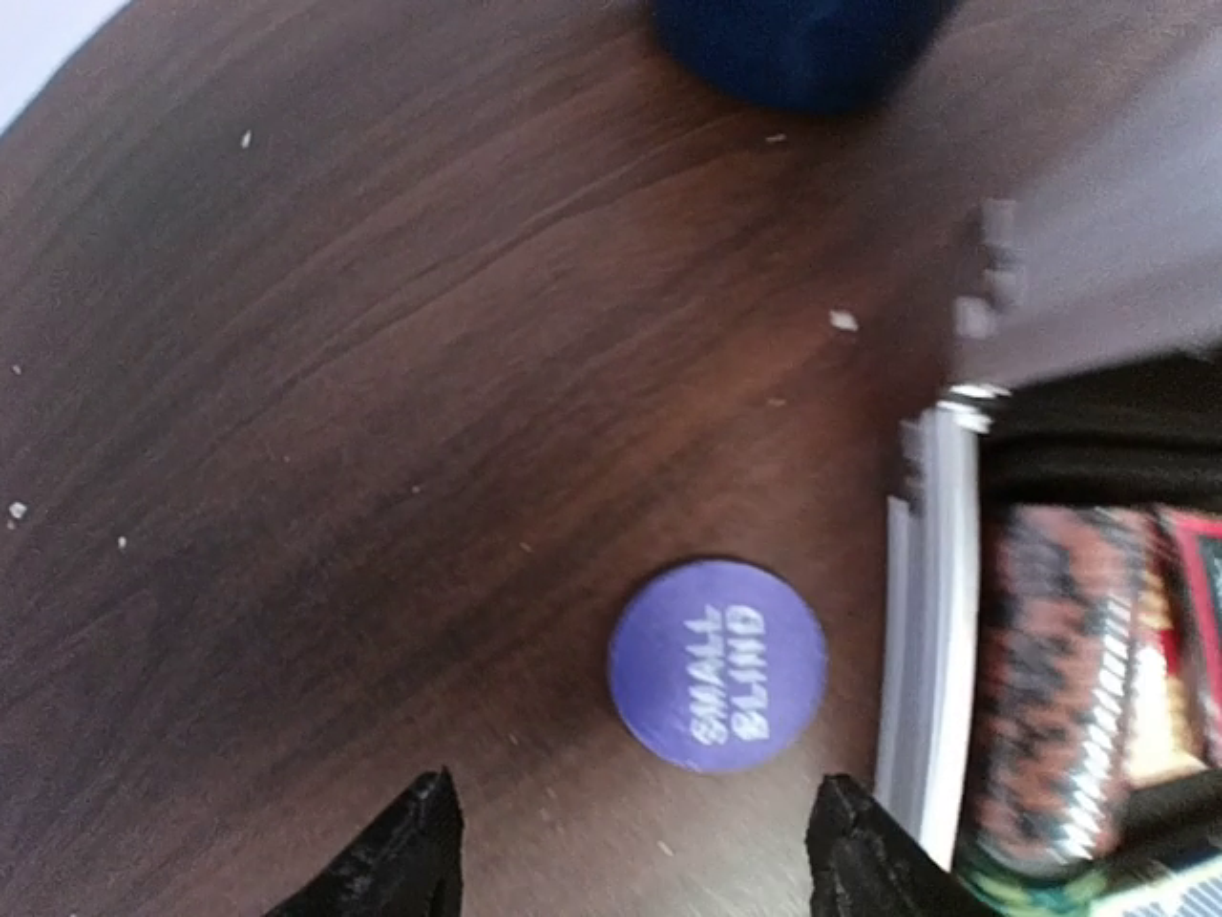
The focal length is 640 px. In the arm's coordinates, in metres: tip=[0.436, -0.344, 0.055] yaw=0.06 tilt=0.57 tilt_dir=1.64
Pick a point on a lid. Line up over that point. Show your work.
Lid: pixel (1104, 249)
Where the gripper would land: (635, 745)
Error right in the picture ~ 0.063 m
Error up in the picture ~ 0.078 m
Picture right, in the arm's axes = (cos(yaw), sin(yaw)) = (cos(0.06), sin(0.06)) = (0.998, 0.060)
Picture up, in the arm's axes = (-sin(yaw), cos(yaw)) = (-0.060, 0.998)
Move = error right * picture right + error up * picture up = 0.063 * (0.998, 0.060) + 0.078 * (-0.060, 0.998) = (0.058, 0.082) m
New position = tip + move = (0.436, -0.344) + (0.058, 0.082) = (0.494, -0.262) m
Distance to move = sqrt(0.058**2 + 0.082**2) = 0.100 m
Lined up before moving (within 0.02 m)? 0.100 >= 0.02, so no
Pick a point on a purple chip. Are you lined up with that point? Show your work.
Purple chip: pixel (718, 654)
Where the gripper would land: (635, 745)
Error right in the picture ~ 0.018 m
Error up in the picture ~ 0.021 m
Picture right, in the arm's axes = (cos(yaw), sin(yaw)) = (cos(0.06), sin(0.06)) = (0.998, 0.060)
Picture up, in the arm's axes = (-sin(yaw), cos(yaw)) = (-0.060, 0.998)
Move = error right * picture right + error up * picture up = 0.018 * (0.998, 0.060) + 0.021 * (-0.060, 0.998) = (0.017, 0.022) m
New position = tip + move = (0.436, -0.344) + (0.017, 0.022) = (0.453, -0.322) m
Distance to move = sqrt(0.017**2 + 0.022**2) = 0.028 m
Lined up (within 0.02 m)? 0.028 >= 0.02, so no
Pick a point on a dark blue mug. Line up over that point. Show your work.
Dark blue mug: pixel (808, 56)
Where the gripper would land: (635, 745)
Error right in the picture ~ 0.041 m
Error up in the picture ~ 0.154 m
Picture right, in the arm's axes = (cos(yaw), sin(yaw)) = (cos(0.06), sin(0.06)) = (0.998, 0.060)
Picture up, in the arm's axes = (-sin(yaw), cos(yaw)) = (-0.060, 0.998)
Move = error right * picture right + error up * picture up = 0.041 * (0.998, 0.060) + 0.154 * (-0.060, 0.998) = (0.032, 0.156) m
New position = tip + move = (0.436, -0.344) + (0.032, 0.156) = (0.468, -0.188) m
Distance to move = sqrt(0.032**2 + 0.156**2) = 0.159 m
Lined up before moving (within 0.02 m)? 0.159 >= 0.02, so no
